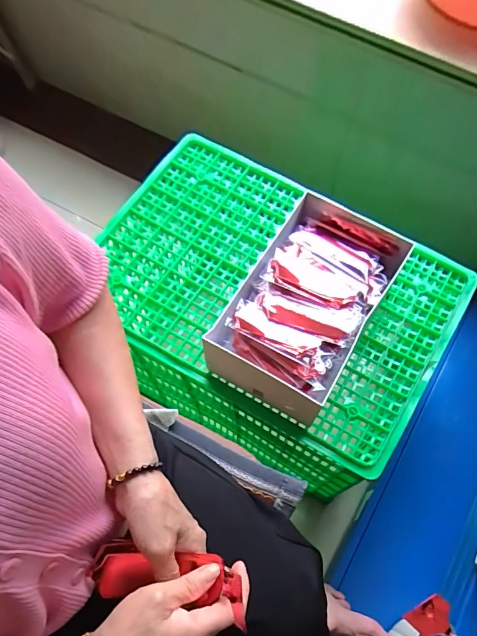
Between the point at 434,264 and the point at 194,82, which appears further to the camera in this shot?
the point at 194,82

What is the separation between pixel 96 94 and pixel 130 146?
18.6 centimetres

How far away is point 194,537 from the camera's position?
0.991 ft

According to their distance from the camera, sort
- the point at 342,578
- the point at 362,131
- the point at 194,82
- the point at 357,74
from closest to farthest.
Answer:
1. the point at 342,578
2. the point at 357,74
3. the point at 362,131
4. the point at 194,82

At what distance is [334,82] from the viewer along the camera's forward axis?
111.6 centimetres

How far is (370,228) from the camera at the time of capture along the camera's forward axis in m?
0.684

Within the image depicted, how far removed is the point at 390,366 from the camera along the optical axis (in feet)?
2.222

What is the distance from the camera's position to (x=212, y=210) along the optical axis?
86.0 centimetres

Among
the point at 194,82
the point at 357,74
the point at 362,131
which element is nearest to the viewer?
the point at 357,74

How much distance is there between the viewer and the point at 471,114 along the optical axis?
3.186 ft

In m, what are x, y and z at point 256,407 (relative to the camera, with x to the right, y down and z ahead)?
(0.034, 0.163, 0.642)

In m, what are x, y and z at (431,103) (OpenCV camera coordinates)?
(0.431, -0.426, 1.008)

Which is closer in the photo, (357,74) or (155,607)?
(155,607)

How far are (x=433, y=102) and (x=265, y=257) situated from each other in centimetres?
62.5

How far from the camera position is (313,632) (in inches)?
14.88

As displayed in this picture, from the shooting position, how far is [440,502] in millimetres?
749

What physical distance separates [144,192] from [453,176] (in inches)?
31.28

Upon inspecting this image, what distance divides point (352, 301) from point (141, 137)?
126.9cm

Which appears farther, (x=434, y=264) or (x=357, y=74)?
(x=357, y=74)

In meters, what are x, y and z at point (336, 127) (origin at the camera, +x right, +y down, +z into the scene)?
(0.274, -0.461, 1.237)

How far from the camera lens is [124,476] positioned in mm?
307

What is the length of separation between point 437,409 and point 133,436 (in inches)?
33.77

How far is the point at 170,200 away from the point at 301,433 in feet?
1.745
